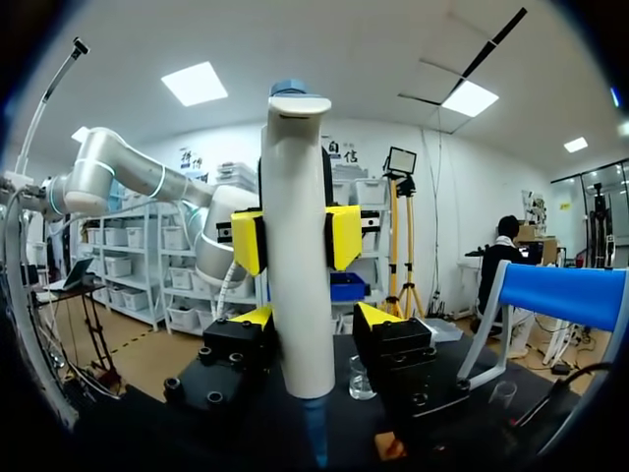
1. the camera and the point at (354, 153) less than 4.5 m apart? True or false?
True.
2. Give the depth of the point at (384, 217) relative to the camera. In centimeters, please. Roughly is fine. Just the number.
209
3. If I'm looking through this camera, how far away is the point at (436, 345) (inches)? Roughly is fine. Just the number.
18
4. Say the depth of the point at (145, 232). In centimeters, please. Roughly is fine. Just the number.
167
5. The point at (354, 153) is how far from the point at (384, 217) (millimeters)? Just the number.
883
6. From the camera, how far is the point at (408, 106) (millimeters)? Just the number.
2033
